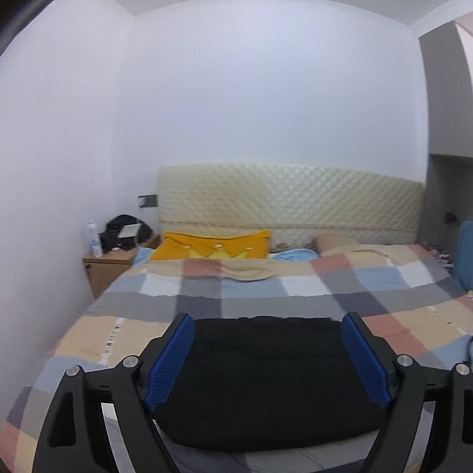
[request] In the wrist camera image, does the white bottle need to be moved right or left to be at the quilted cream headboard at column 299, row 202?
[reply] right
[request] From this view, does the quilted cream headboard at column 299, row 202 appear wider than 800 mm? Reply YES or NO.
[reply] NO.
